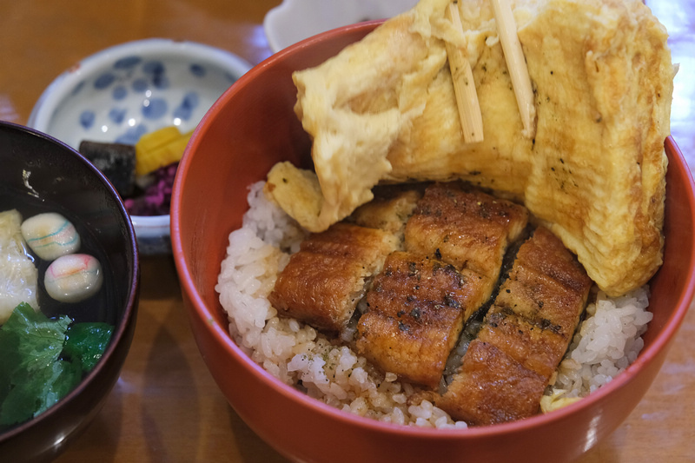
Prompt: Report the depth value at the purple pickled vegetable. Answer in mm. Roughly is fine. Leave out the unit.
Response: 314

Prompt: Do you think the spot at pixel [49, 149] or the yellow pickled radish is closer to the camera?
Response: spot at pixel [49, 149]

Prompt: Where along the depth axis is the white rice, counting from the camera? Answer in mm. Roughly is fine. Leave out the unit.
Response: 244

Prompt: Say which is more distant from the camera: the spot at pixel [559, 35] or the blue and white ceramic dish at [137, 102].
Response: blue and white ceramic dish at [137, 102]

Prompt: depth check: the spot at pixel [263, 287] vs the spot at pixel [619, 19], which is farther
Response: spot at pixel [263, 287]

